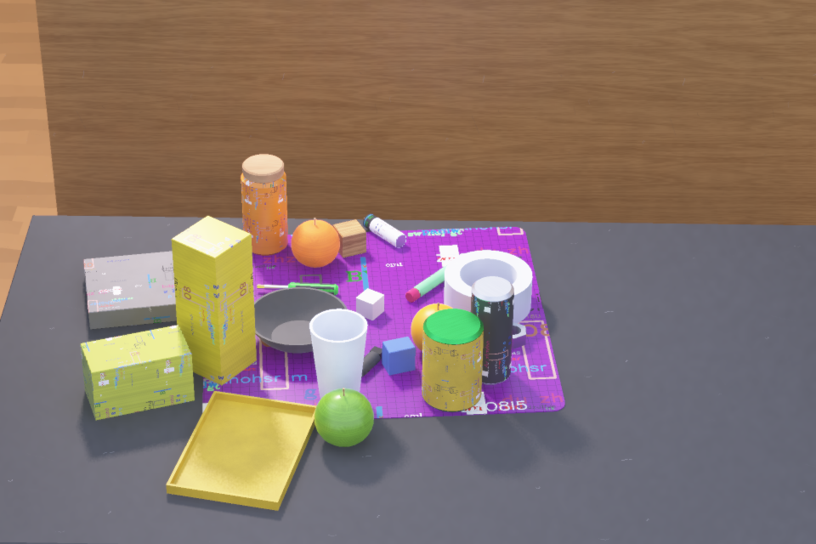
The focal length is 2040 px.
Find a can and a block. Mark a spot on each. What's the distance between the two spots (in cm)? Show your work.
Can: pixel (452, 359), depth ≈ 246.6 cm
Block: pixel (399, 355), depth ≈ 256.5 cm
Offset in the image plane ≈ 6.5 cm
Depth offset = 256.5 − 246.6 = 9.9 cm
Distance = √(offset in the image plane² + depth offset²) = √(6.5² + 9.9²) = 11.8 cm
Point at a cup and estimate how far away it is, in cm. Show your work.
Position in the image: (338, 348)
Edges: (336, 309), (347, 388)
Size in the image = √((347 − 336)² + (388 − 309)²) = 80 px
Real size ≈ 9.8 cm
Depth = focal length × real size / size in the image = 2040 × 9.8 / 80 = 249.9 cm
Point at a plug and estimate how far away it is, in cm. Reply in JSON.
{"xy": [371, 359], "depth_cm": 258.1}
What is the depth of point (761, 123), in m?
3.045
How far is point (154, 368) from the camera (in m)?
2.485
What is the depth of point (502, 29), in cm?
296.3
